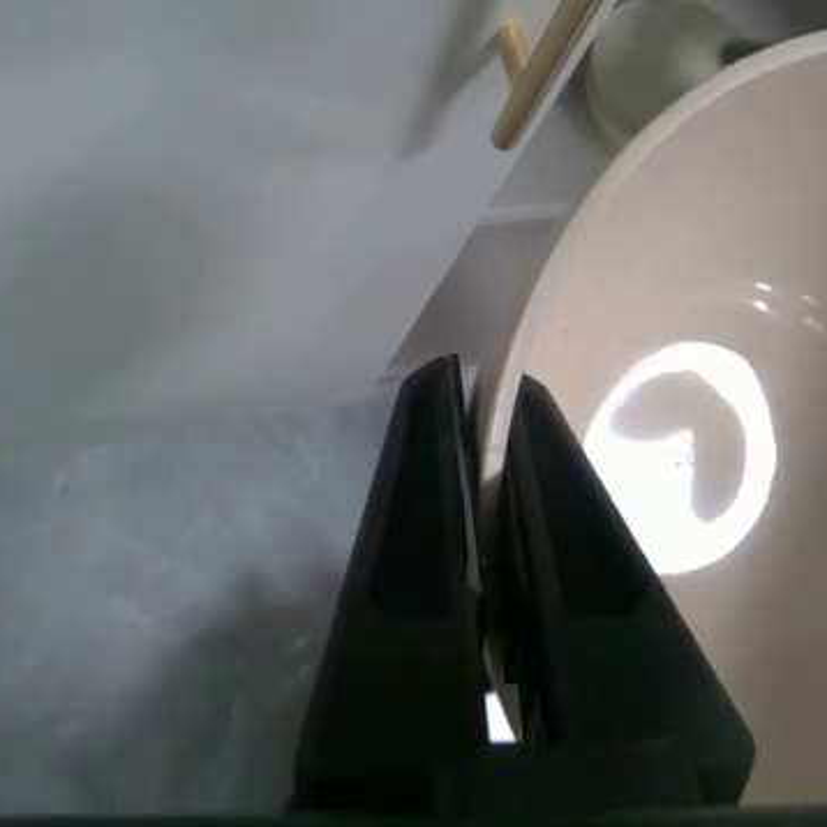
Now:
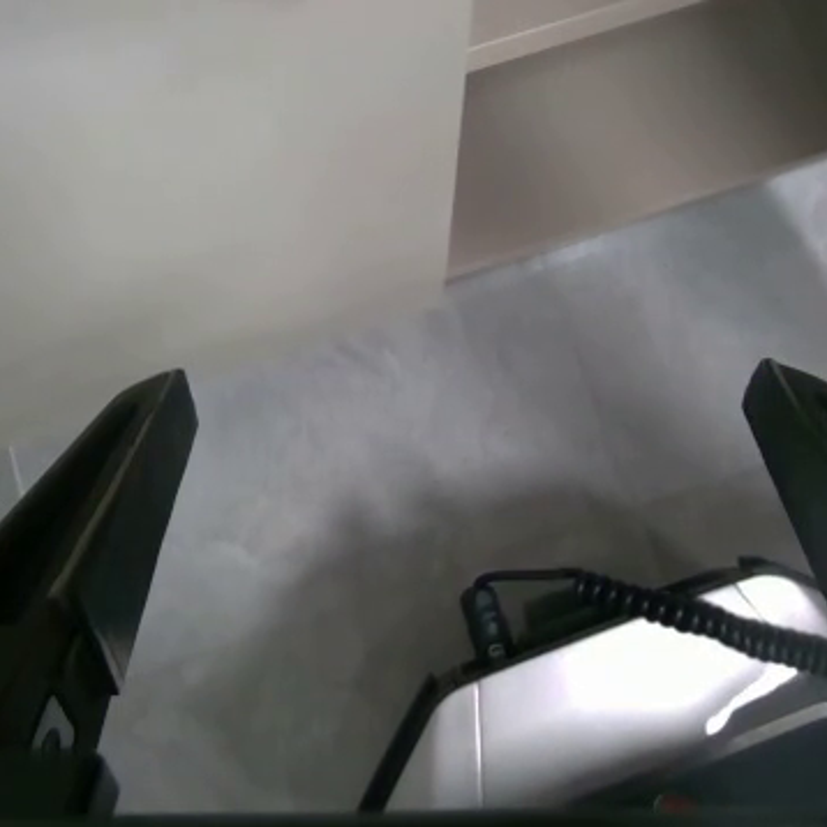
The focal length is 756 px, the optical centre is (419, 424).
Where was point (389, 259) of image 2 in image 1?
[349, 358]
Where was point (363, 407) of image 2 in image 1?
[272, 485]
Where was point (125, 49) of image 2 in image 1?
[285, 182]
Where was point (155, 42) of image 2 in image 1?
[307, 182]
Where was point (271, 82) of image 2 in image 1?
[358, 219]
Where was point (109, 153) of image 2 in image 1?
[220, 245]
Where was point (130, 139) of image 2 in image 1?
[241, 238]
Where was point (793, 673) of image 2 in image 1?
hidden
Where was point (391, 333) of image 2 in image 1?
[305, 421]
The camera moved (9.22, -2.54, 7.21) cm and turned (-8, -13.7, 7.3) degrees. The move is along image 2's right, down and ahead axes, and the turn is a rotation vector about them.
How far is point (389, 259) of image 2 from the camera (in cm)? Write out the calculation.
Same point in image 1: (349, 358)
Lens distortion: small
Corrected for the turn = (349, 358) rotated by (8, 13.7, -7.3) degrees = (516, 247)
Disparity in x = 516 - 389 = 127 px
Pixels from centre = 516 - 419 = 97 px
Depth = (focal length * move right - pixels from centre * move ahead) / disparity = (756 * 9.22 - 97 * 7.21) / 127 = (6970.32 - 699.37) / 127 = 6270.95 / 127 = 49.4 cm
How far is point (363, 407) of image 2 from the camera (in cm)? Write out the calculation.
Same point in image 1: (272, 485)
Lens distortion: small
Corrected for the turn = (272, 485) rotated by (8, 13.7, -7.3) degrees = (457, 385)
Disparity in x = 457 - 363 = 94 px
Pixels from centre = 457 - 419 = 38 px
Depth = (focal length * move right - pixels from centre * move ahead) / disparity = (756 * 9.22 - 38 * 7.21) / 94 = (6970.32 - 273.98) / 94 = 6696.34 / 94 = 71.2 cm
